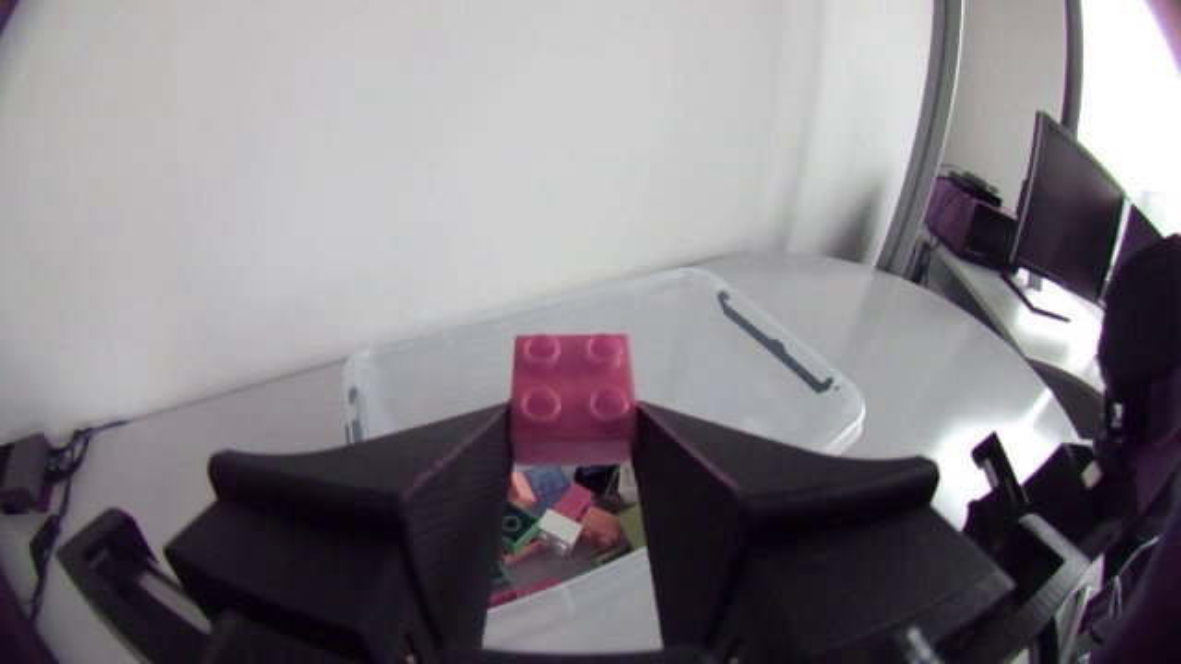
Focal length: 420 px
Query: how wide the red brick is in m? Tell me briefly.
Result: It measures about 0.031 m.
Query: How far is the red brick from me, looking through this camera in m? Tell me briefly.
Result: Estimated at 0.103 m.
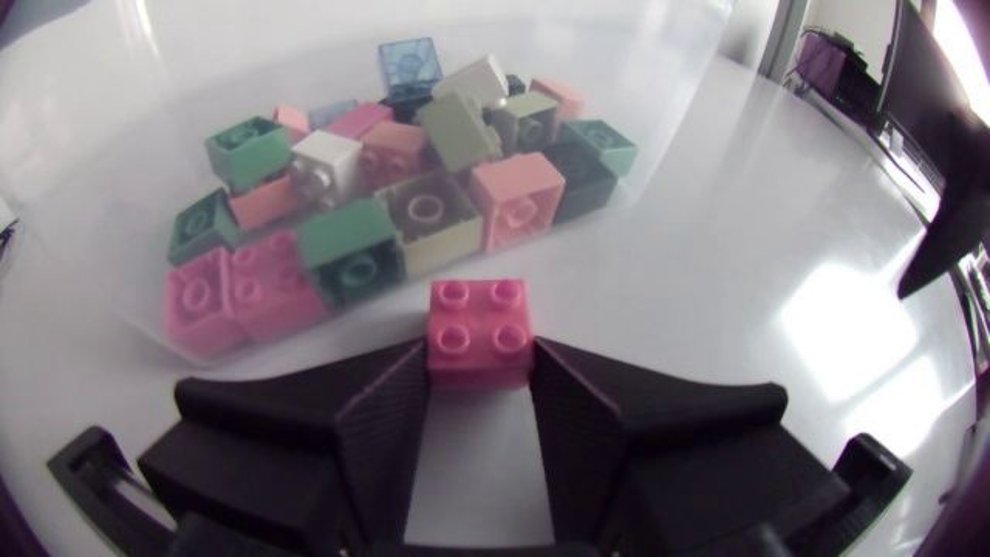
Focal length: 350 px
Query: how wide the pink brick is in m? Tell me briefly.
Result: It measures about 0.031 m.
Query: How far is the pink brick from me, looking through this camera in m? Tell me briefly.
Result: Estimated at 0.102 m.
